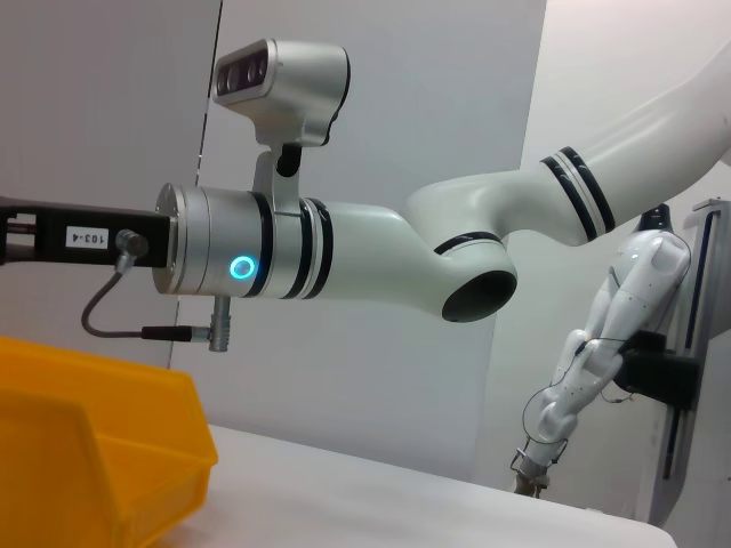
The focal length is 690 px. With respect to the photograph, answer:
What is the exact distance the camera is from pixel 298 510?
0.625m

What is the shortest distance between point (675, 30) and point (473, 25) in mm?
1653

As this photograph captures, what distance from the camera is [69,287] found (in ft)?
2.229

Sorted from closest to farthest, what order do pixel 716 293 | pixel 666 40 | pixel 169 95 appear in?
pixel 169 95, pixel 716 293, pixel 666 40

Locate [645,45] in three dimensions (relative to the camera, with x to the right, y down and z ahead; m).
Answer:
(0.893, -0.723, 2.183)

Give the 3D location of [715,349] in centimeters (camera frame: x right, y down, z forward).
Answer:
(93.4, 19.0, 183.7)

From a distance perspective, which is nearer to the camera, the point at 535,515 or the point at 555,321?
the point at 535,515

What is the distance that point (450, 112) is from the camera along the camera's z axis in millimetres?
838

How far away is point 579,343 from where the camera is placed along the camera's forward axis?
1985 mm

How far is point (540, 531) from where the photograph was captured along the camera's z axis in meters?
0.663

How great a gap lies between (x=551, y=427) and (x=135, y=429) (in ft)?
4.881

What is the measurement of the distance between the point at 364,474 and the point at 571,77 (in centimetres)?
182.9

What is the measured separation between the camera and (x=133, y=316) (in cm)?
80.1

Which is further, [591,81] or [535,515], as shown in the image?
[591,81]

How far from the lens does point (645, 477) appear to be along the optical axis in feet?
6.425

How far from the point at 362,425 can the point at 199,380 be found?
217mm

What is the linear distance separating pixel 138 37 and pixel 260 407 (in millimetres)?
449

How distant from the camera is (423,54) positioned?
2.765 ft

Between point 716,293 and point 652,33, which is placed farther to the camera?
point 652,33

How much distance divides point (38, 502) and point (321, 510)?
26.9 cm

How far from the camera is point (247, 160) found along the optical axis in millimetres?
883

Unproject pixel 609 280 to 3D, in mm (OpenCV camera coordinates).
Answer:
(718, 8, 2003)

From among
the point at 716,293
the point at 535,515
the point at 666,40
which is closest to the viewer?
the point at 535,515
